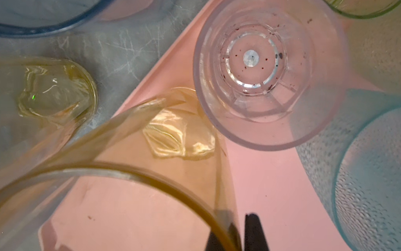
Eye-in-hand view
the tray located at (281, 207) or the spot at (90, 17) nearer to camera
The spot at (90, 17), I think.
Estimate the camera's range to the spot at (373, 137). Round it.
The spot at (373, 137) sits about 11 centimetres away.
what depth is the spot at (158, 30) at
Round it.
It's 22 centimetres away.
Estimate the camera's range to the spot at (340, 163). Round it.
Somewhere near 12 centimetres.
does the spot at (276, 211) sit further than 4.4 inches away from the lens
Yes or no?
yes
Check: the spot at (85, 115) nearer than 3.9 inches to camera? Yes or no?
no
